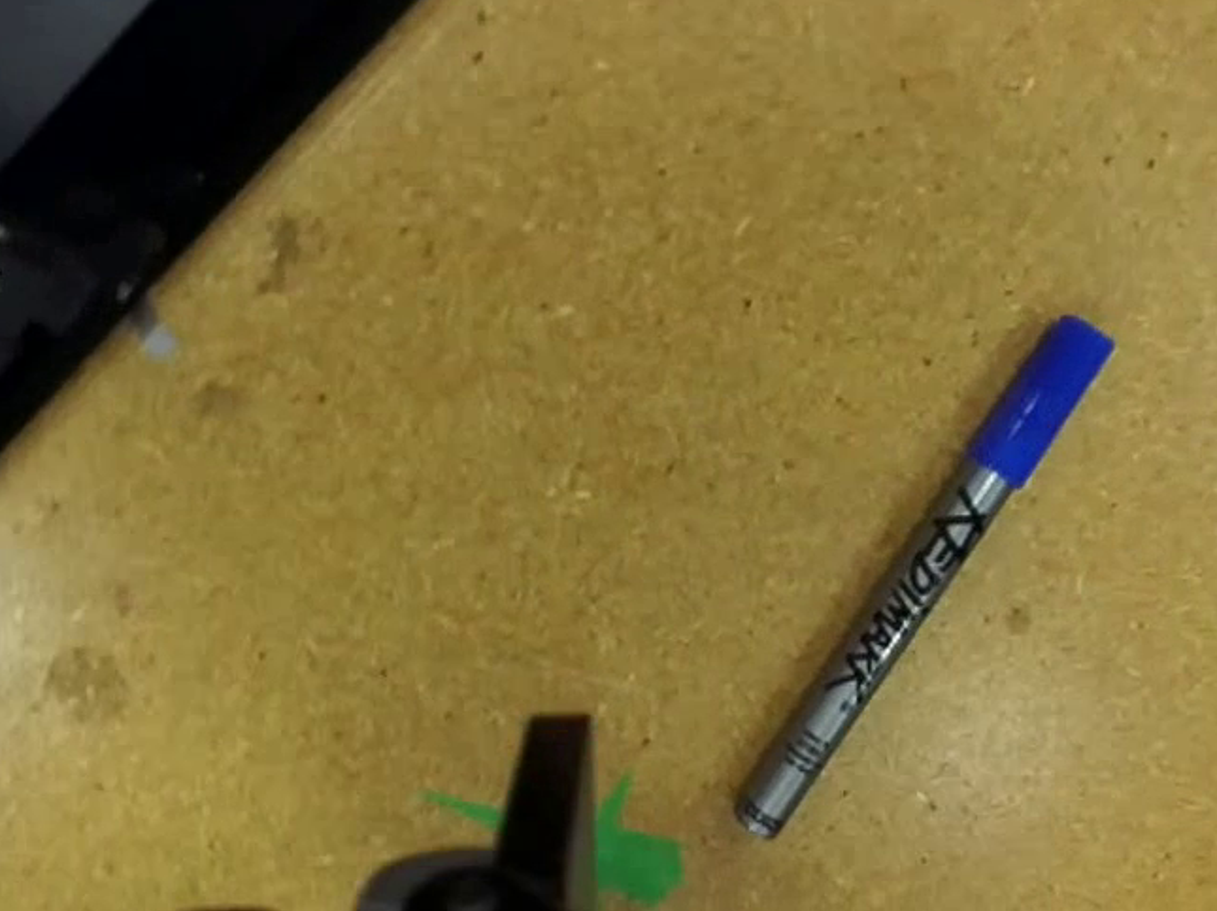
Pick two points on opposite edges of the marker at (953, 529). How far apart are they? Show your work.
Physical size ≈ 17.0 cm
Edge pixels: (753, 830), (1090, 325)
Size in pixels = √((1090 - 753)² + (830 - 325)²) = 607 px
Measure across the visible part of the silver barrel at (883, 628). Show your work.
Physical size ≈ 12.2 cm
Edge pixels: (748, 828), (991, 471)
Size in pixels = √((991 - 748)² + (828 - 471)²) = 432 px
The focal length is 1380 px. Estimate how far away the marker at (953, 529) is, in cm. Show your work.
Depth = focal length × physical size / size in pixels = 1380 × 17.0 / 607 = 38.6 cm
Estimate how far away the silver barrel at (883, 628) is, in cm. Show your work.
Depth = focal length × physical size / size in pixels = 1380 × 12.2 / 432 = 39.0 cm
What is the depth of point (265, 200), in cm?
33.8
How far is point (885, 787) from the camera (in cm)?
41.9
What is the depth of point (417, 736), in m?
0.38
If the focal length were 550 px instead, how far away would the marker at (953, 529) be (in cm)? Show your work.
Depth = focal length × physical size / size in pixels = 550 × 17.0 / 607 = 15.4 cm
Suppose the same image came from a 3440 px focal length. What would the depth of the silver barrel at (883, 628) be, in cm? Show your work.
Depth = focal length × physical size / size in pixels = 3440 × 12.2 / 432 = 97.1 cm
